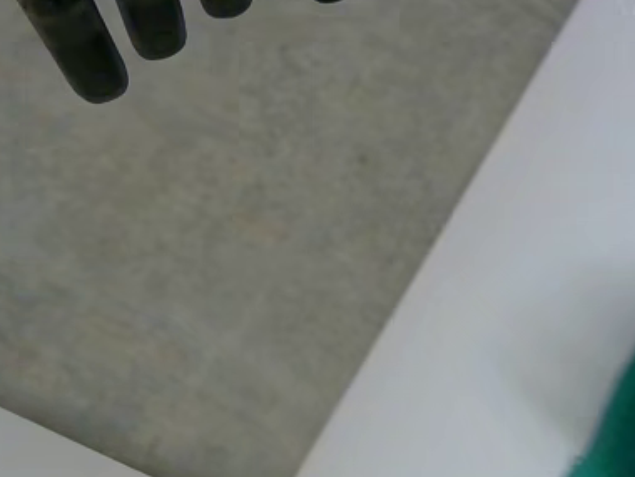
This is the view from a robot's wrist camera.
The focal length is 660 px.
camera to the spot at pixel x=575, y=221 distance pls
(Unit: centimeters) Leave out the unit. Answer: 39.4
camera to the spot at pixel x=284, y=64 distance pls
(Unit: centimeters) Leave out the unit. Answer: 58.0
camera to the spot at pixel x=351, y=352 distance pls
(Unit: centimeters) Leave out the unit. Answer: 63.1
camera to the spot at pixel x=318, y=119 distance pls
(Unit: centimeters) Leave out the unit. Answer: 59.1
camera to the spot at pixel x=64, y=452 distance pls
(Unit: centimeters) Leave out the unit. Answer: 58.5
